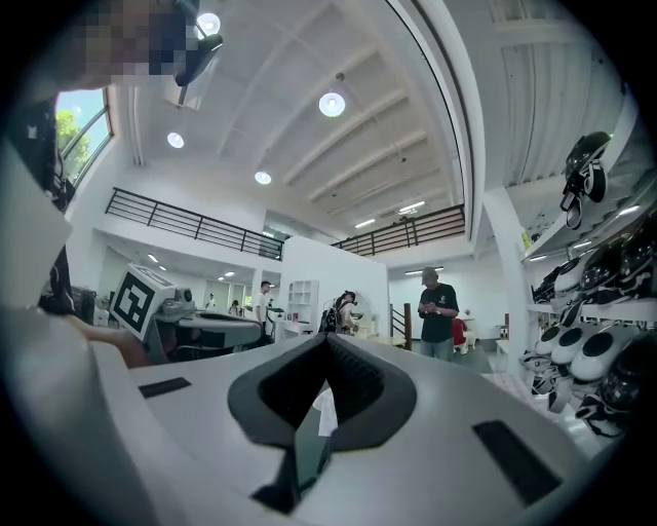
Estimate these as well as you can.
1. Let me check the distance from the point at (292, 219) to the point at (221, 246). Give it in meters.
3.26 m
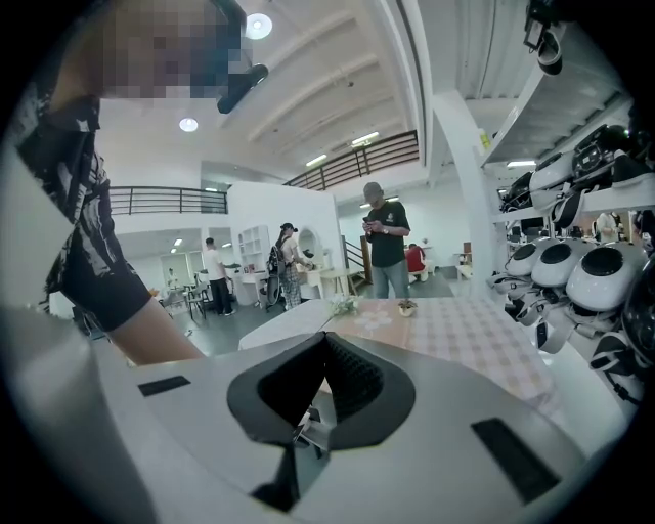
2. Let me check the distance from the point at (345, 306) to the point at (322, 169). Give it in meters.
4.66 m
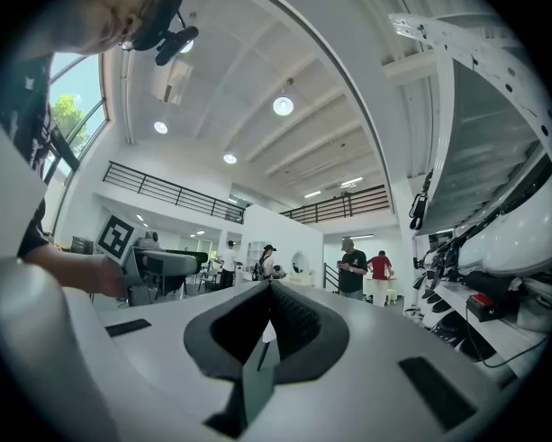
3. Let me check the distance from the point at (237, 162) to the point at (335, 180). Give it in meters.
5.66 m
